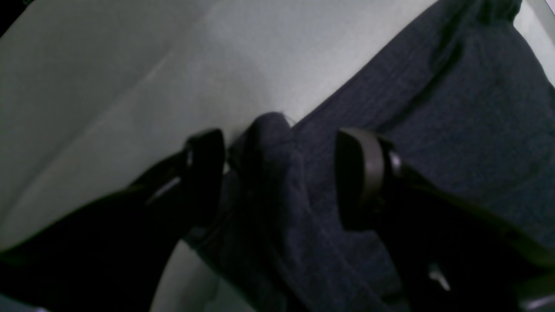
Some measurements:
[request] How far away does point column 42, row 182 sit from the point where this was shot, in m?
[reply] Around 0.153m
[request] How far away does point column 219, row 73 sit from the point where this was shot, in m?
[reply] Around 0.184m
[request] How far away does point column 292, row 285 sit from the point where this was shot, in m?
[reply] Around 0.166m
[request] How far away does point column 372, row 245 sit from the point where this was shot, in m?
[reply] Around 0.190m
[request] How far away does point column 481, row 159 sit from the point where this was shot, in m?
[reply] Around 0.226m
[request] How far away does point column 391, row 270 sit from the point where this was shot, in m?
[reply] Around 0.190m
